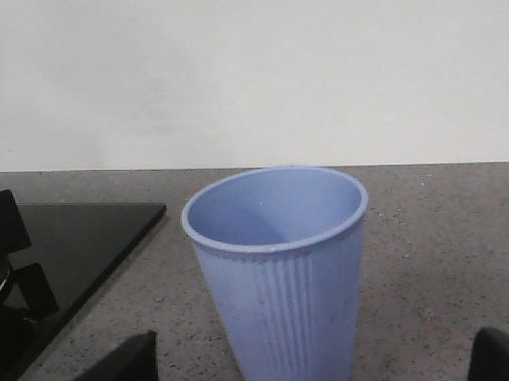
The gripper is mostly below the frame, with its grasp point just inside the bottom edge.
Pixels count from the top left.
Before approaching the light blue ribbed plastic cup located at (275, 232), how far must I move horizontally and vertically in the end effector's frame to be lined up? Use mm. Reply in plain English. It's 21 mm to the left and 23 mm down.
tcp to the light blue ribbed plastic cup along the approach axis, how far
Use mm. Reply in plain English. It's 150 mm.
